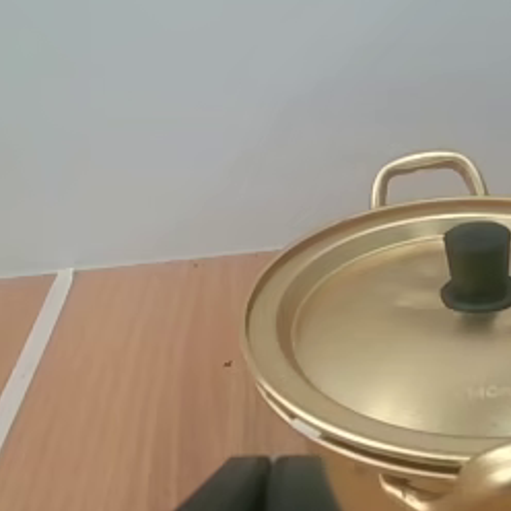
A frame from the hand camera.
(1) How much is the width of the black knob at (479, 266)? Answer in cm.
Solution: 2.1 cm
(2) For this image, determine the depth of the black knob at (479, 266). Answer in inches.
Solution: 10.7 in
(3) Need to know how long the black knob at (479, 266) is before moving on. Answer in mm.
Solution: 32 mm
